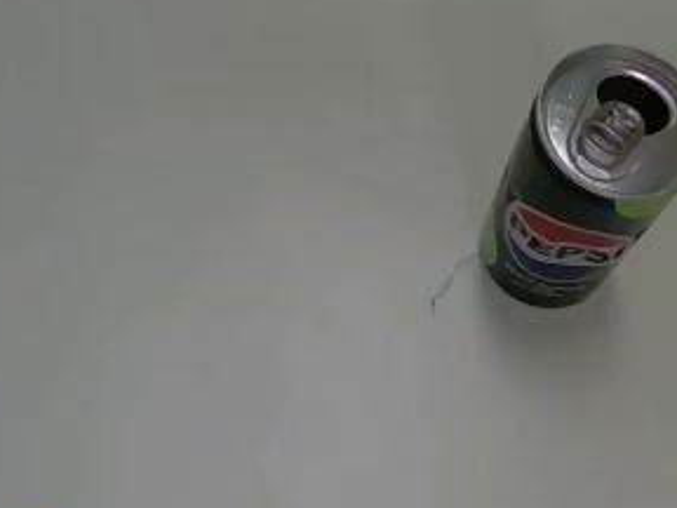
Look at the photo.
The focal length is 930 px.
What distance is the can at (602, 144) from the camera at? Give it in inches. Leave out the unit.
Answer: 10.5
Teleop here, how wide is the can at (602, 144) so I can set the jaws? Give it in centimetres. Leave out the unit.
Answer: 4.6
